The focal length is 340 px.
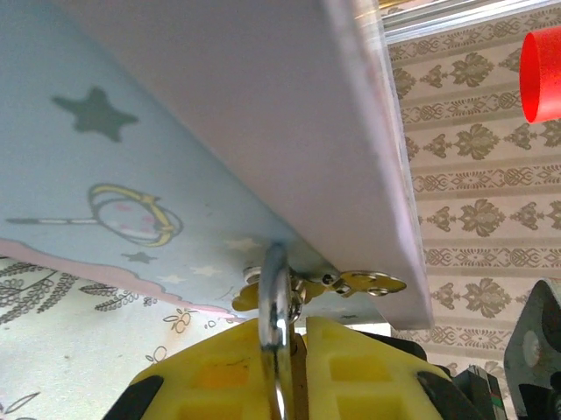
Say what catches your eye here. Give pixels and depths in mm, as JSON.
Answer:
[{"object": "gold hasp", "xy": [368, 283], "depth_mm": 82}, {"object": "box", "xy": [219, 122], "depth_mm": 42}, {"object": "padlock", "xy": [275, 302], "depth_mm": 62}]

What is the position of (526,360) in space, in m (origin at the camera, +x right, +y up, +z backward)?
(0.072, -0.045, -0.101)

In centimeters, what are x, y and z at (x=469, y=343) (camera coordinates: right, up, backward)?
(32.7, -23.4, -59.4)

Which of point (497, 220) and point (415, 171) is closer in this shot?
point (497, 220)

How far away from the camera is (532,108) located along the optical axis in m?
0.320

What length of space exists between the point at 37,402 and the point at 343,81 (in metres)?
0.106

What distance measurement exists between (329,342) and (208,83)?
0.061m

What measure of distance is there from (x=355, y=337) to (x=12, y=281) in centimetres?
8.4

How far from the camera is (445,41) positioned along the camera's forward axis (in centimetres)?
66.9

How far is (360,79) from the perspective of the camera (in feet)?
0.122

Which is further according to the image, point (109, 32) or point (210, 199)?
point (210, 199)

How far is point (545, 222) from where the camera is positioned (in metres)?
0.569

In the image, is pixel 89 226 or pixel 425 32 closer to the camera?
pixel 89 226

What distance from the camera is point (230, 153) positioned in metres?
0.046

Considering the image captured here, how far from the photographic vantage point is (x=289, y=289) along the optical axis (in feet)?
0.217

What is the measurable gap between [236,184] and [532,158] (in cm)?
69.7

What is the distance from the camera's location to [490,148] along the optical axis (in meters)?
0.615

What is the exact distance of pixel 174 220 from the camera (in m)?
0.064
